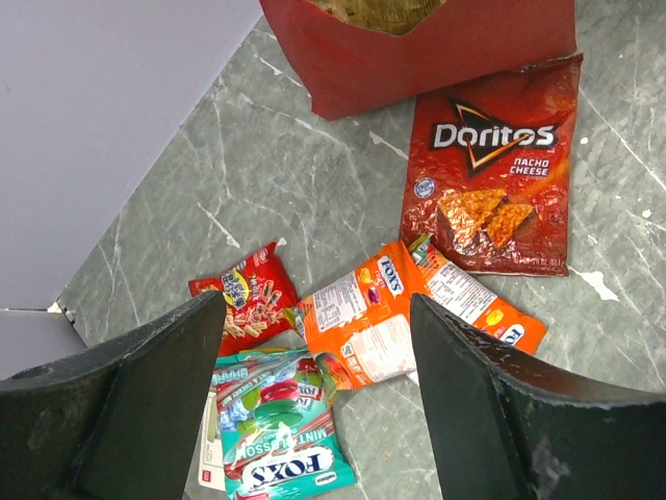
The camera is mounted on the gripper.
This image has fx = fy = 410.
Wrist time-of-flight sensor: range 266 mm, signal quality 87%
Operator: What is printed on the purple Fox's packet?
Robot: The Fox's packet with the mint label is teal, not purple, and it shows pictures of sweets.
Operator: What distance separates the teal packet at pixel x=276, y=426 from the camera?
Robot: 436 millimeters
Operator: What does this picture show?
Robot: Two dark gripper fingers reach over a grey marbled surface with several snack and candy packets, including a Doritos bag, and a red container at the top.
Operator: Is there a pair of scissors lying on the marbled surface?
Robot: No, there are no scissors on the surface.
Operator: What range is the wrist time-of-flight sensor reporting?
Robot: 266 mm
